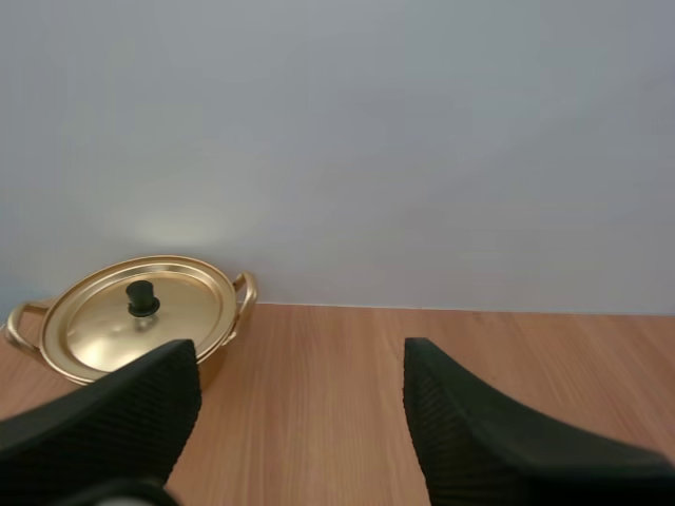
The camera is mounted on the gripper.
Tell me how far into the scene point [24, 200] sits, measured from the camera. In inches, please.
About 17 in.
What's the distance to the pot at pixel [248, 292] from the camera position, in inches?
Maybe 16 in.
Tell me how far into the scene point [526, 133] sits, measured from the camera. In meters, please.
Its depth is about 0.39 m.
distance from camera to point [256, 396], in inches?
That's 16 in.
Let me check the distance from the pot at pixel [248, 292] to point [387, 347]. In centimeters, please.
It comes to 18 cm.
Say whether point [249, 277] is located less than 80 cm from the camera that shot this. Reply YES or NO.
YES
